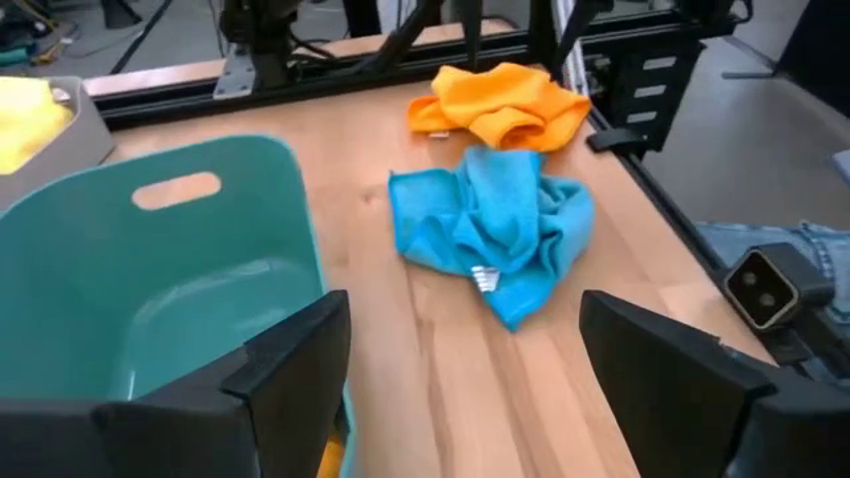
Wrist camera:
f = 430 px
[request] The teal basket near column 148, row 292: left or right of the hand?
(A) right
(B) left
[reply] B
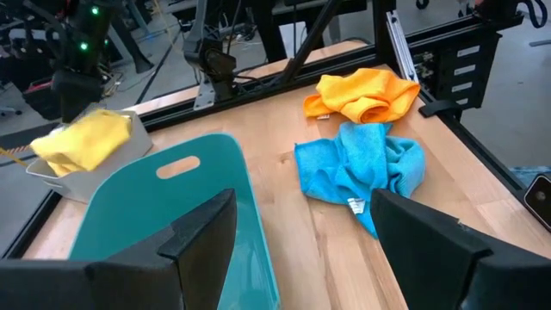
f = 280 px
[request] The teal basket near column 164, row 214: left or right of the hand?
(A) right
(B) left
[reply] B
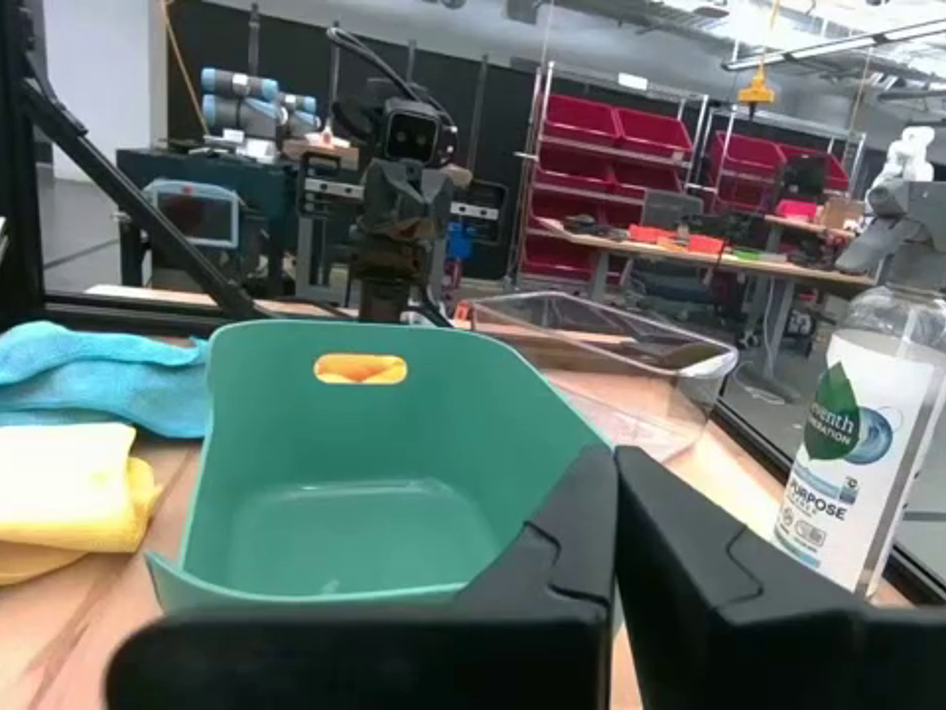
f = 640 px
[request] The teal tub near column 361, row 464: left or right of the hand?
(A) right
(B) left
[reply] B
